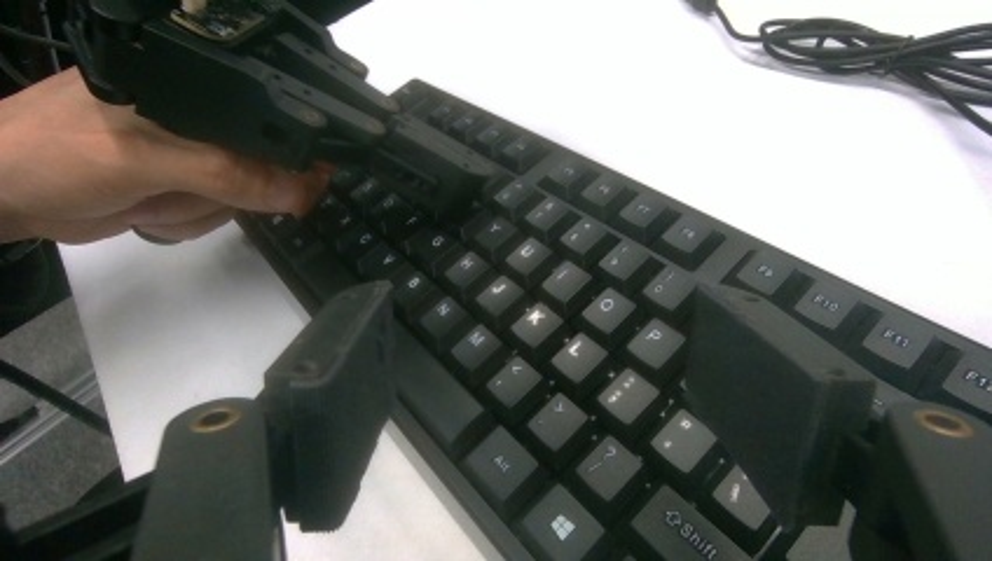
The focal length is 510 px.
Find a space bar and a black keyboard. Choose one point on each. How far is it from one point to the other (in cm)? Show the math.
Space bar: at (443, 403), depth: about 16.0 cm
Black keyboard: at (548, 284), depth: about 17.6 cm
Offset across the image: about 5.1 cm
Depth offset = 17.6 - 16.0 = 1.6 cm
Straight-line distance = sqrt(offset across the image^2 + depth offset^2) = sqrt(5.1^2 + 1.6^2) = 5.3 cm
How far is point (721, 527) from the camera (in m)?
0.125
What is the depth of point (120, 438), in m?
0.205
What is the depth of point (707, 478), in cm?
12.9
